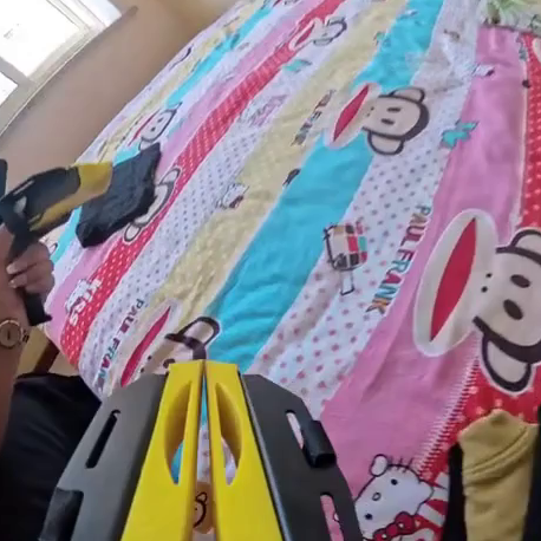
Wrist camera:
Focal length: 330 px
Q1. How far away does the point at <99, 515> sit from the point where this was shot? I need it in m.
A1. 0.05

Q2. Is the point at <37, 102> set back farther from the camera than the point at <295, 236>? Answer yes or no.
A2. Yes.

Q3. Tell me how much more distant the point at <269, 275> is than the point at <399, 427>. I need it in m.
A3. 0.16

Q4. Which is closer: the point at <347, 271>, the point at <280, 126>?
A4. point at <347, 271>

